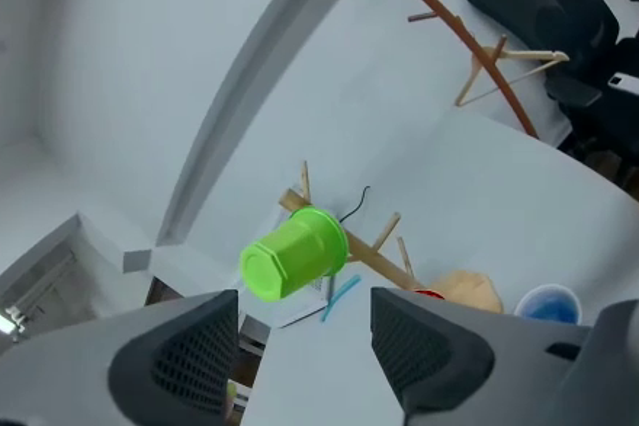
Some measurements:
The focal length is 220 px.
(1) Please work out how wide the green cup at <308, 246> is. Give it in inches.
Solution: approx. 2 in
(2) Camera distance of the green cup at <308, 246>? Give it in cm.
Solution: approx. 16 cm
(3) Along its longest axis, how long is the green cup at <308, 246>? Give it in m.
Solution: approx. 0.09 m
